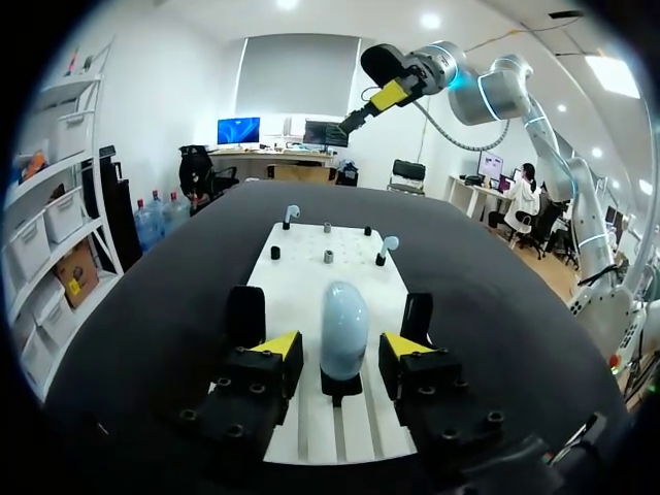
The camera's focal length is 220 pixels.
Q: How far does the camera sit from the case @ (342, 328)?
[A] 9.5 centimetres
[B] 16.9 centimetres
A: [A]
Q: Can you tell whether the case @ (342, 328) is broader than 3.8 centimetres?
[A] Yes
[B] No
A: [B]
